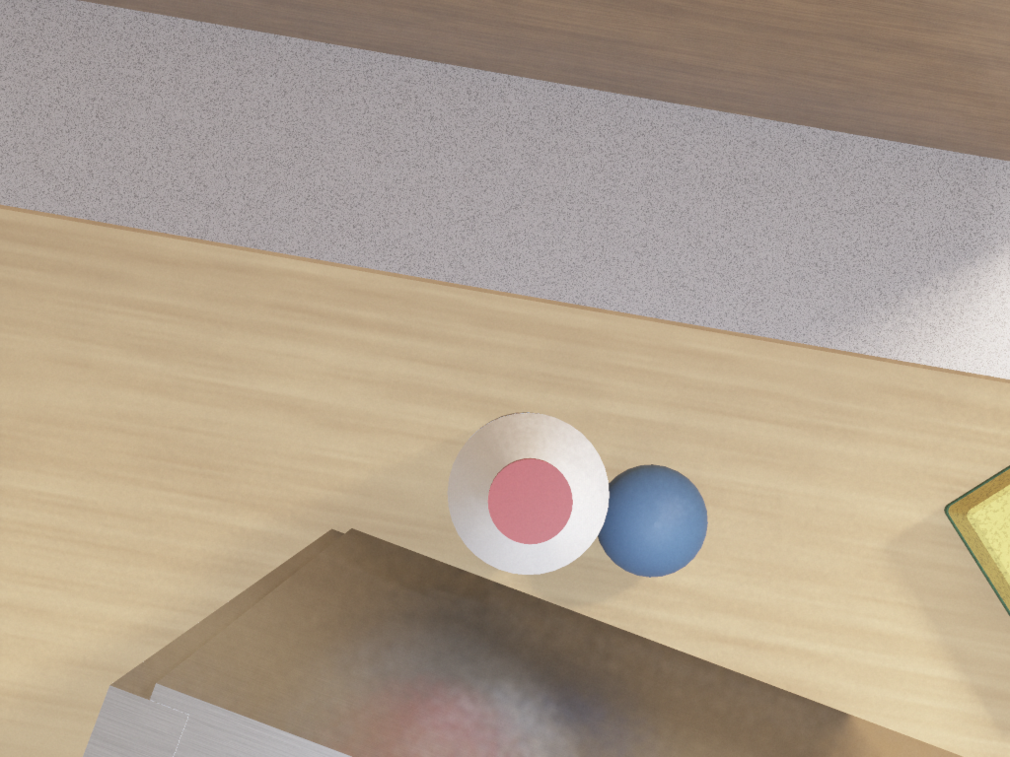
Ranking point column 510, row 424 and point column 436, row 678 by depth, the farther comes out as point column 510, row 424.
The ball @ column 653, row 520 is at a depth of 653 mm.
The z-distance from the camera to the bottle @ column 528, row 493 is 540 mm.
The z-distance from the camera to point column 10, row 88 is 1491 mm.
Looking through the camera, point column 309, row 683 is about 358 mm away.
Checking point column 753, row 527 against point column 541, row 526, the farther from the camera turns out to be point column 753, row 527.
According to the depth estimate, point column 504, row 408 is 704 mm from the camera.
